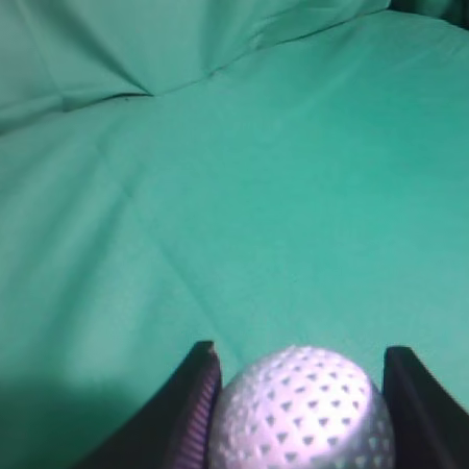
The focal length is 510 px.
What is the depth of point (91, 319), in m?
0.259
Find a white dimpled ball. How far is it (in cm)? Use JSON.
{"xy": [302, 421], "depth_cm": 9.2}
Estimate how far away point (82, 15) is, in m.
0.344
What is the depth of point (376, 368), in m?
0.235
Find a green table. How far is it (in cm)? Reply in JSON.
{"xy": [386, 187], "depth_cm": 32.5}
